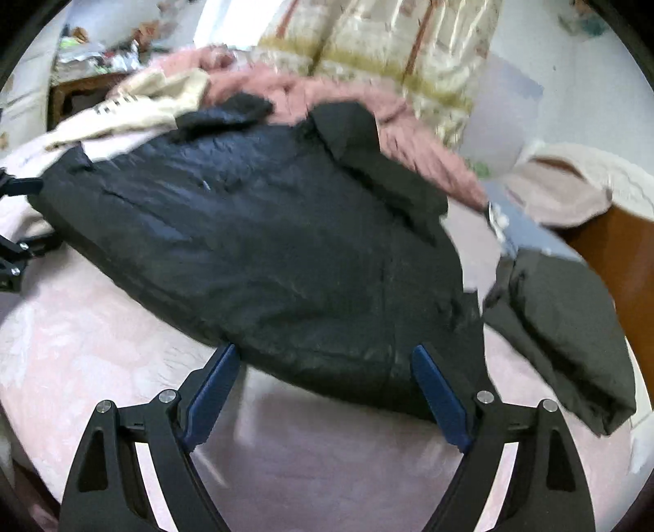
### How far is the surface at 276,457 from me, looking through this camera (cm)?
That's 9.6 cm.

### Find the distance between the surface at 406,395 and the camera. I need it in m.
About 0.124 m.

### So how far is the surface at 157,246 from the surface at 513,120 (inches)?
About 63.9 in apart.

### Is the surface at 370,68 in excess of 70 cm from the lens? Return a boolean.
True

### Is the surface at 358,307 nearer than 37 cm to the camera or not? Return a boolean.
True

